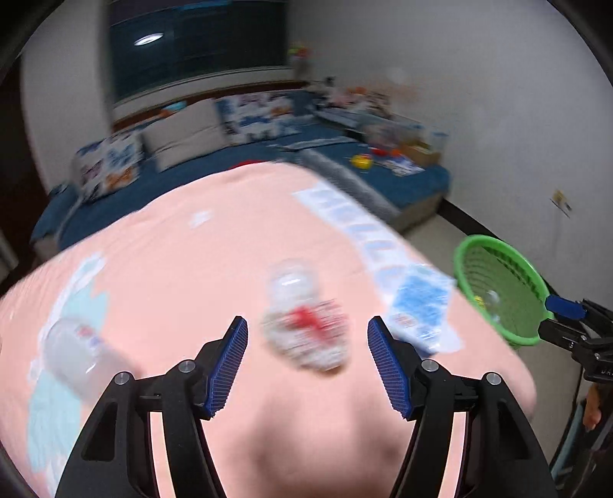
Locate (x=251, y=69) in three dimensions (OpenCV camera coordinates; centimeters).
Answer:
(-60.6, -214.7, 196.4)

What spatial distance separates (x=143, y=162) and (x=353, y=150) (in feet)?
5.117

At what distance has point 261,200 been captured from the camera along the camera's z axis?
422mm

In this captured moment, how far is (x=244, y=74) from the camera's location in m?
1.943

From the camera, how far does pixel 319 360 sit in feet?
0.632

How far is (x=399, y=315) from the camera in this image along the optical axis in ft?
0.684

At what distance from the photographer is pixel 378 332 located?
0.099 m

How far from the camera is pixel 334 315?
205 mm

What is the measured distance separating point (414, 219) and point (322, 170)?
0.646 m

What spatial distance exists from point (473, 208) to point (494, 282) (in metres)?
1.180

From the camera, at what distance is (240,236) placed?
350 mm

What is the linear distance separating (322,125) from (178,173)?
1.342 metres

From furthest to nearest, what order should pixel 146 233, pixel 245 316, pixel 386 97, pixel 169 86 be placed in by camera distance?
pixel 169 86 → pixel 386 97 → pixel 146 233 → pixel 245 316

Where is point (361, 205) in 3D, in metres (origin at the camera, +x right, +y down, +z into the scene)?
(0.291, -0.291, 1.196)

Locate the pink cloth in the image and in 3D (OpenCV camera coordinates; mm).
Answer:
[192,268], at (-159, 11, 303)

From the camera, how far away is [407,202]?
3.626 ft

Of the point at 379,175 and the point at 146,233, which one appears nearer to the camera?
the point at 146,233

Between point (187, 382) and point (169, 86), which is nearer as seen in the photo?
point (187, 382)
